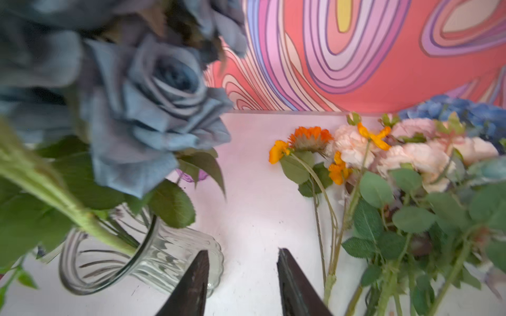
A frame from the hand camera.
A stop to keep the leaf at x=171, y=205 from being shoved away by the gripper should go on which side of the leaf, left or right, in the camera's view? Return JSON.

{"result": "left"}

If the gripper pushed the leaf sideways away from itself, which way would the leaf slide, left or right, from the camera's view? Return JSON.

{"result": "left"}

